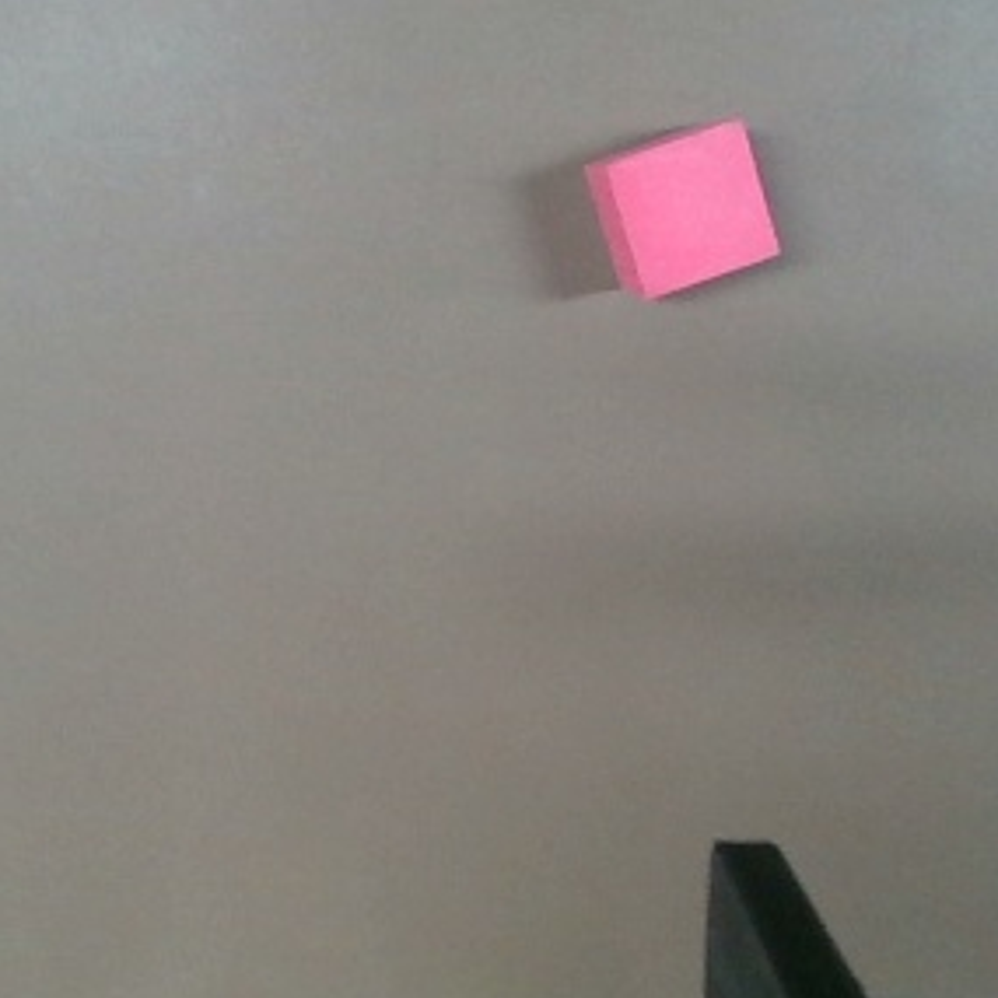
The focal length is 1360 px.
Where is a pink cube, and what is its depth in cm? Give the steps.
Location: (684, 215)
Opposite edges: (608, 234), (762, 185)
Size in pixels = √((762 − 608)² + (234 − 185)²) = 162 px
Real size ≈ 6.6 cm
Depth = focal length × real size / size in pixels = 1360 × 6.6 / 162 = 55.4 cm
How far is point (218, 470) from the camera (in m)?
0.640
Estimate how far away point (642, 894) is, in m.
0.675
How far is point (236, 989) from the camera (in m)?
0.685
